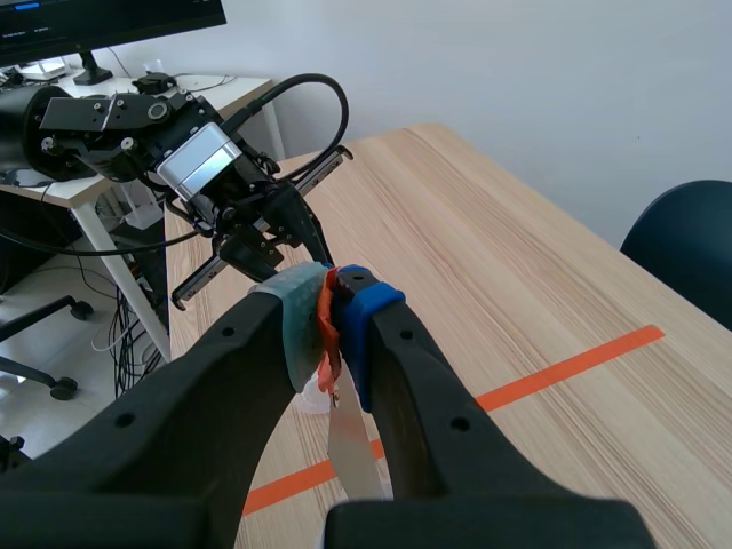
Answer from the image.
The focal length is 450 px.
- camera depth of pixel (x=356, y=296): 10.6 cm
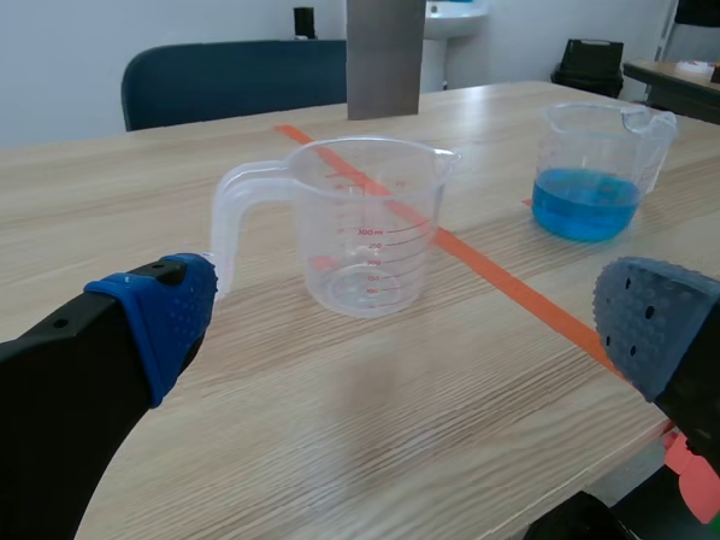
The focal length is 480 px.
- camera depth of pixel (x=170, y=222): 39.0 cm
